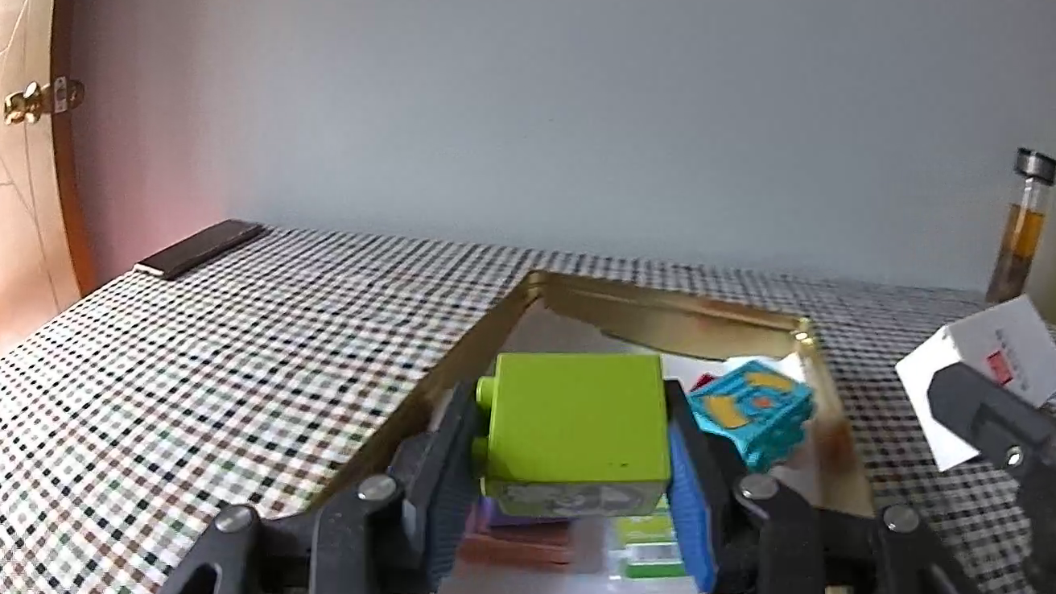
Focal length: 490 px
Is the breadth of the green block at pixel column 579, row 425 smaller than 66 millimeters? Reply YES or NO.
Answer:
YES.
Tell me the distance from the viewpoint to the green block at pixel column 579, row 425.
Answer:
99 millimeters.
